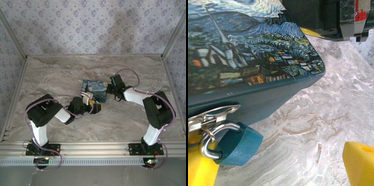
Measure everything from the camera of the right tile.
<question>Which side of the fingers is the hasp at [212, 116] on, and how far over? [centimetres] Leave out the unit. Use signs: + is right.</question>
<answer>-2.6</answer>
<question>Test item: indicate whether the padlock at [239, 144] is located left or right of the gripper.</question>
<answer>left</answer>
